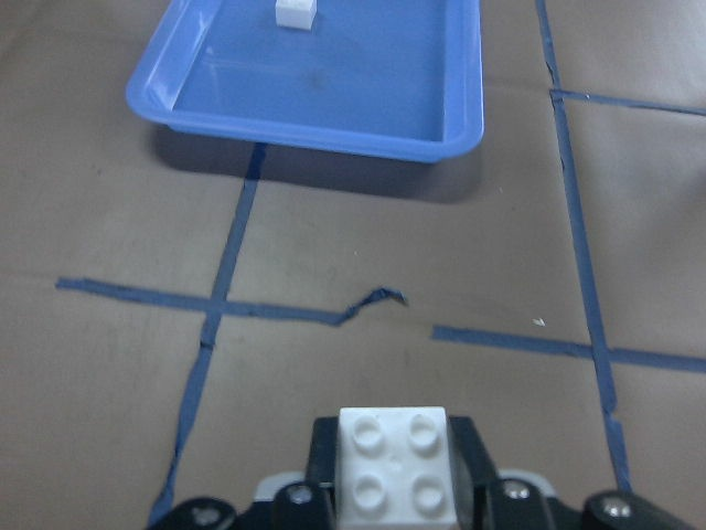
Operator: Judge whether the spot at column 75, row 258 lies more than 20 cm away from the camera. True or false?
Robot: True
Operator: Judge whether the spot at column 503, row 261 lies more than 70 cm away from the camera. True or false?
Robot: False
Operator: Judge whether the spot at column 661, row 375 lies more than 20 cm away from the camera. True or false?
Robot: True
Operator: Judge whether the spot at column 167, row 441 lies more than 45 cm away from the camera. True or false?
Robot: False
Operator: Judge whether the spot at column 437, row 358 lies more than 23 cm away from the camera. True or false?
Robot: True
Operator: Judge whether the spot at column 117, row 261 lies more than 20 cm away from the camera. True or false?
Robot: True
